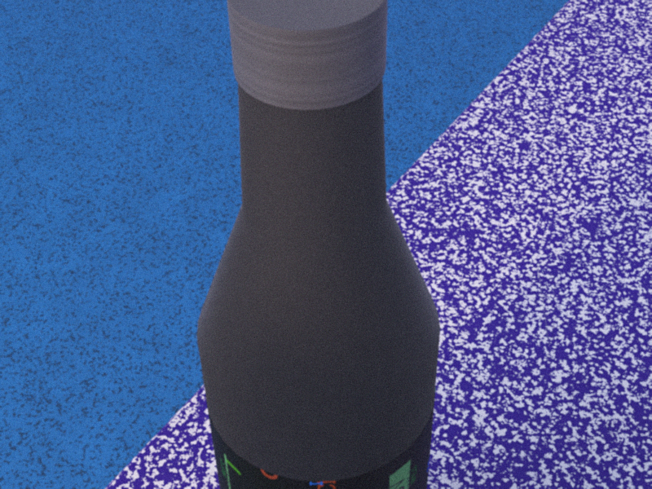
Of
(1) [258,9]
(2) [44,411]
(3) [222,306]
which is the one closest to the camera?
(1) [258,9]

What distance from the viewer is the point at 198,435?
1.320 feet

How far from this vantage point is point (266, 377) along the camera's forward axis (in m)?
0.233

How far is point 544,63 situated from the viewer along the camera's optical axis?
0.583m

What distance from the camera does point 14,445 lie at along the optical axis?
1546mm

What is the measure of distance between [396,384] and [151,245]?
5.416 ft

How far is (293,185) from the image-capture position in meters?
0.207

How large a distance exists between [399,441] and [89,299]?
1.568 meters

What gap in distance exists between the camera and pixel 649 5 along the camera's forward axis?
0.627 meters

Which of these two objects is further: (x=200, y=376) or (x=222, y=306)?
(x=200, y=376)

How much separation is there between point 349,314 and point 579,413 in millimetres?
210

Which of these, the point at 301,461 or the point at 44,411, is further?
the point at 44,411

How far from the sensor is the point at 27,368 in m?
1.654

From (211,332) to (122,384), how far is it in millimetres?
1427

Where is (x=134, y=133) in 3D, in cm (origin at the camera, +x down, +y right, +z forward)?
(-22.4, -38.7, 209.8)

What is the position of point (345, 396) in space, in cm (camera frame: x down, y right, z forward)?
(3.4, 0.4, 23.3)

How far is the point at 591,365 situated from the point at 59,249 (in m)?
1.543

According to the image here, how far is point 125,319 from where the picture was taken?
1.728 metres

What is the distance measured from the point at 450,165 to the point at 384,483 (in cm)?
28.2

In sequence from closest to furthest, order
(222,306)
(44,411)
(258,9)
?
(258,9)
(222,306)
(44,411)

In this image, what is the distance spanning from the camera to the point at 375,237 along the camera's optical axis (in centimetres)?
22.4

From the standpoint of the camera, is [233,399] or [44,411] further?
[44,411]

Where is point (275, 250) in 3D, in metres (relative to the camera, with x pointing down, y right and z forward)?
(0.001, -0.011, 0.221)
